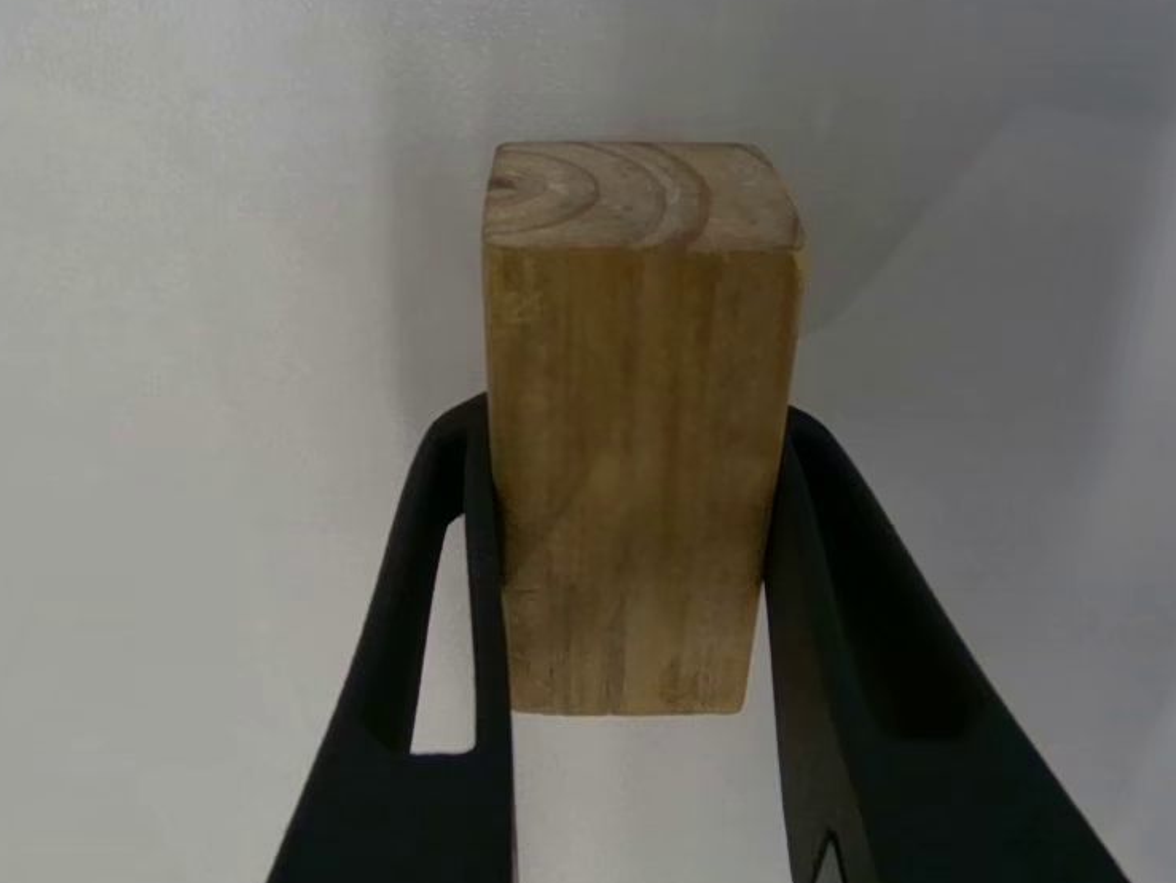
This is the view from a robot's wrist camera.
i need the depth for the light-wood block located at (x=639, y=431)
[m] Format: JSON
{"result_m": 0.103}
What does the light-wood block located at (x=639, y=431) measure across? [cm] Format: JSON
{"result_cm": 2.9}
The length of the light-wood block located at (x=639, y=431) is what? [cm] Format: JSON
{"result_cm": 6.7}
